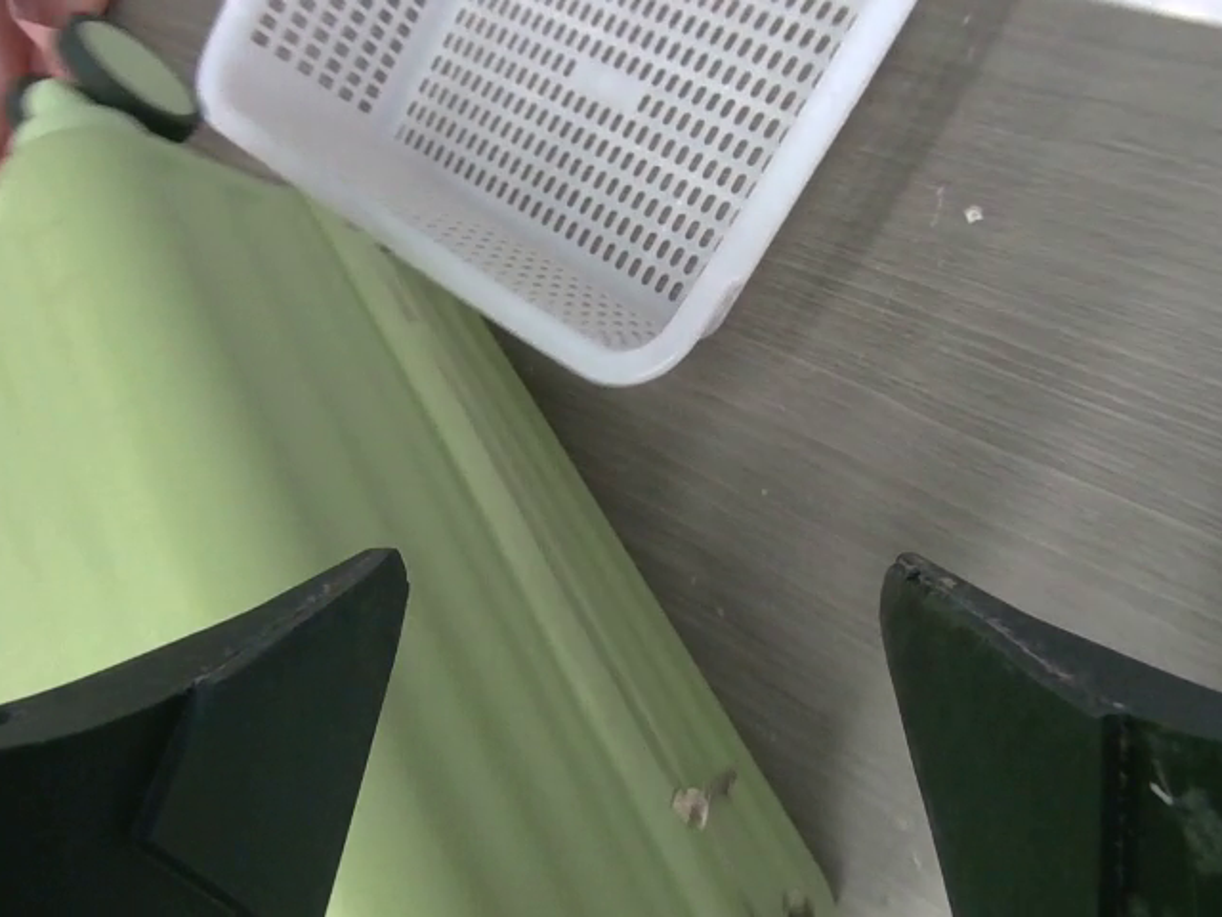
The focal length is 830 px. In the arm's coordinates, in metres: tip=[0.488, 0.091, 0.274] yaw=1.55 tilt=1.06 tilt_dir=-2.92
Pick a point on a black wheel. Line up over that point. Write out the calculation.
Black wheel: at (119, 71)
Spot straight below the gripper: (855, 576)
Gap right in the picture ≈ -0.244 m
Gap up in the picture ≈ 0.194 m
Picture right, in the arm's axes = (cos(yaw), sin(yaw)) = (cos(1.55), sin(1.55)) = (0.021, 1.000)
Picture up, in the arm's axes = (-sin(yaw), cos(yaw)) = (-1.000, 0.021)
Move = gap right · picture right + gap up · picture up = -0.244 · (0.021, 1.000) + 0.194 · (-1.000, 0.021) = (-0.199, -0.240) m
Goal = tip + move = (0.488, 0.091) + (-0.199, -0.240) = (0.289, -0.149) m
Length of the move = √((-0.199)² + (-0.240)²) = 0.312 m
Lined up already (within 0.02 m)? 0.312 ≥ 0.02, so no
